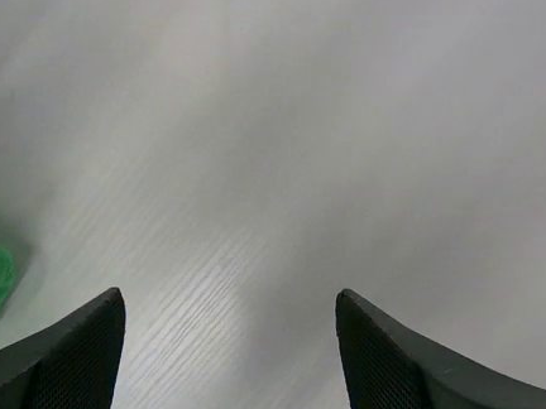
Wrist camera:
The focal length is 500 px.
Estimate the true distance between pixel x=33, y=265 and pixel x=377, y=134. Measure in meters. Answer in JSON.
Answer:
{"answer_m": 0.212}
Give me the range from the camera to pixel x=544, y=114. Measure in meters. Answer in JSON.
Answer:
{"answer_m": 0.285}
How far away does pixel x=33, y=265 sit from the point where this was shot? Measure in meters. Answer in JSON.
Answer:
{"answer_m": 0.292}
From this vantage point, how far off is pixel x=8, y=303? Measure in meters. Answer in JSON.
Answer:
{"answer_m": 0.290}
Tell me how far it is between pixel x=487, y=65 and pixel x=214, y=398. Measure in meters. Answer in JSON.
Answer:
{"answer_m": 0.234}
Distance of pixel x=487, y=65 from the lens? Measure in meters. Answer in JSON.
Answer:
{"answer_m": 0.291}
